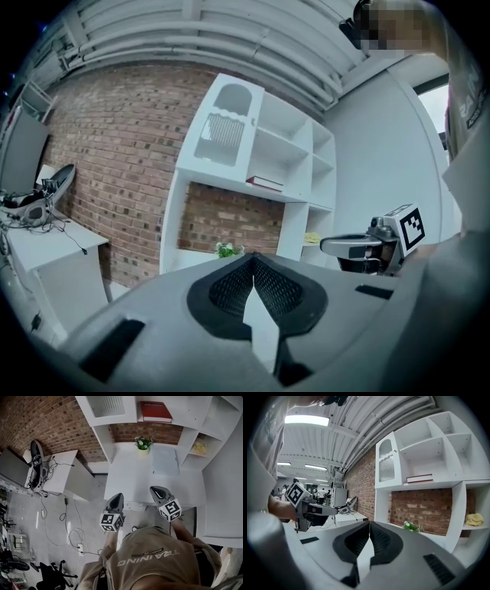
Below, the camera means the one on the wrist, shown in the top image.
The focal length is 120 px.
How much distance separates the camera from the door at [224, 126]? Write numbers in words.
Four hundred ninety-one millimetres

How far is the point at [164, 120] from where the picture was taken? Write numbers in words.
Six hundred sixty-two millimetres

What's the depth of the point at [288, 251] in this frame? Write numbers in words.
Six hundred ninety-one millimetres

